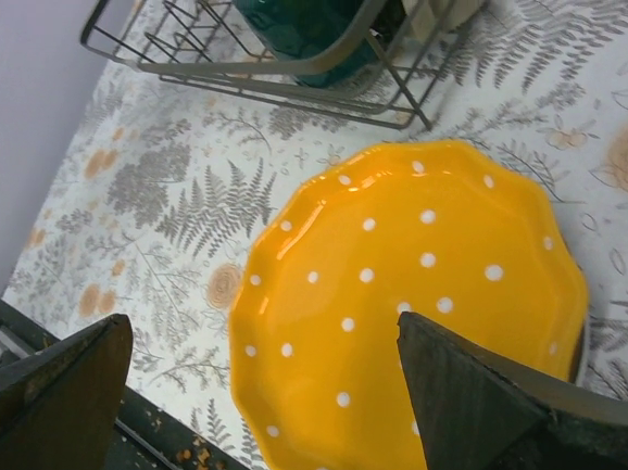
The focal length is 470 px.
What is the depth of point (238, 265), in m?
0.391
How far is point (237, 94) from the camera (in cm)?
43.5
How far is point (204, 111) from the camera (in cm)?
50.9
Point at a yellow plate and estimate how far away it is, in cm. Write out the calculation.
Position in the image: (416, 230)
Endpoints: (264, 457), (532, 182)
Apparent size = sqrt((532 - 264)^2 + (457 - 182)^2) = 384 px
Physical size ≈ 19.1 cm
Depth = focal length * physical size / apparent size = 470 * 19.1 / 384 = 23.4 cm
